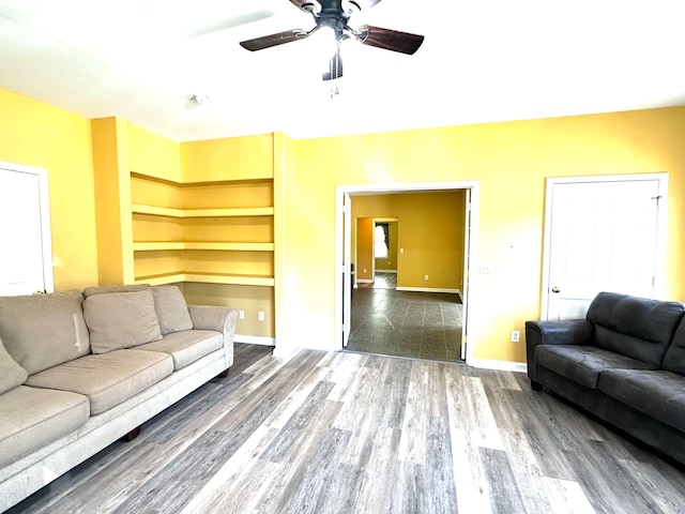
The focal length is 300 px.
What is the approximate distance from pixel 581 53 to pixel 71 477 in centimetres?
431

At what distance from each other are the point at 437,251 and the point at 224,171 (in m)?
6.13

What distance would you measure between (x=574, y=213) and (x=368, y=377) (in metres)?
2.75

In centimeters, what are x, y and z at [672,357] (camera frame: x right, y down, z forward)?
(253, 77, 229)

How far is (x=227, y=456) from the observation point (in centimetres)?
201

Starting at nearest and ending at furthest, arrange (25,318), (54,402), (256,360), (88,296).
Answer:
(54,402) < (25,318) < (88,296) < (256,360)

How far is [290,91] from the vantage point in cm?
264

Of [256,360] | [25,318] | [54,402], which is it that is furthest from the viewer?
[256,360]

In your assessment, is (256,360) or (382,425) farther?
(256,360)

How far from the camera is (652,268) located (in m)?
2.94

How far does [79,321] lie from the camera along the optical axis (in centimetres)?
242

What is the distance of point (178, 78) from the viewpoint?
2.44m

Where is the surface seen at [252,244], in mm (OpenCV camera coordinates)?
(-1152, -157, 3809)

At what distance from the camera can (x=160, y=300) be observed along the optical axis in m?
2.99

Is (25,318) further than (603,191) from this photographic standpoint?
No

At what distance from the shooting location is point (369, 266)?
34.4 feet

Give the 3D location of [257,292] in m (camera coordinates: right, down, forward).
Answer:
(-1.17, 0.49, 4.10)

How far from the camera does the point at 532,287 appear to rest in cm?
327

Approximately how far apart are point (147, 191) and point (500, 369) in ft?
15.8

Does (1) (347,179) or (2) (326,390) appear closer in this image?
(2) (326,390)

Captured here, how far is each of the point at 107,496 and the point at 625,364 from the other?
3.71 m

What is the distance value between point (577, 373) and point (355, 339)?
8.57 feet

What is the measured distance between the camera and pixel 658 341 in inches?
94.5
